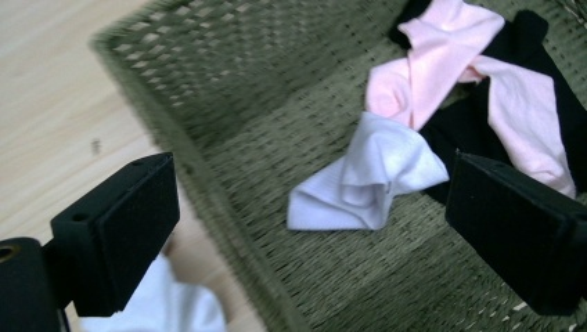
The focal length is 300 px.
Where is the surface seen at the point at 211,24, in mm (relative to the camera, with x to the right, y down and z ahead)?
(-54, -94, 197)

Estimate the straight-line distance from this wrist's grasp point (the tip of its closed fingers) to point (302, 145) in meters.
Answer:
0.155

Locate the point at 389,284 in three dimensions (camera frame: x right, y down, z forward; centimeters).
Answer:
(7.8, 9.6, 24.2)

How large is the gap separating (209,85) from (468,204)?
0.219m

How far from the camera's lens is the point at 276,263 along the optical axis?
0.803ft

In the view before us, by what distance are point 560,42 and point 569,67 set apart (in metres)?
0.027

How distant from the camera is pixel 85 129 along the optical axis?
0.893 ft

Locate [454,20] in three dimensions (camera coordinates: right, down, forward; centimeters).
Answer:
(15.0, -13.6, 27.7)

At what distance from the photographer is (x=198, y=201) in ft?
0.475

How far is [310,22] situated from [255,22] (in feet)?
0.211

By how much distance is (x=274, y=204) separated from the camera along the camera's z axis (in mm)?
255

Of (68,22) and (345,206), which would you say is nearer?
(345,206)

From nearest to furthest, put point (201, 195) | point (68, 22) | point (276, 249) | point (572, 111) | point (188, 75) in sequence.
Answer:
1. point (201, 195)
2. point (188, 75)
3. point (276, 249)
4. point (572, 111)
5. point (68, 22)

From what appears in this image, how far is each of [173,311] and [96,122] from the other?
0.600 feet

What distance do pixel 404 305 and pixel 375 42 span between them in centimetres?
23.6

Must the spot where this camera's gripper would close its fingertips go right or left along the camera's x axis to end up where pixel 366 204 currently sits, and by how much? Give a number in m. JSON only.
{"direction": "right", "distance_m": 0.045}

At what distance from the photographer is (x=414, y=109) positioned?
262 mm

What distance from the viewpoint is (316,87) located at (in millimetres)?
277

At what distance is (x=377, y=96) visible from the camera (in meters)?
0.267

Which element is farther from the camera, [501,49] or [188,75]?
[501,49]

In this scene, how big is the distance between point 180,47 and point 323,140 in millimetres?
134

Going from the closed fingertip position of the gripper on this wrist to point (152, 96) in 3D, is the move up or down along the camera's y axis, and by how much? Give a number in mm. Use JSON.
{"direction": "up", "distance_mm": 49}

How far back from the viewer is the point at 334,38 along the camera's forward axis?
0.941ft

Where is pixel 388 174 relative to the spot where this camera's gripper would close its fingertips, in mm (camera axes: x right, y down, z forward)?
(55, 4, 95)

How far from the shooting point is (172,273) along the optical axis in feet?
0.810

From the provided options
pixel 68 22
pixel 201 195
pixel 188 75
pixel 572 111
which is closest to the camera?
pixel 201 195
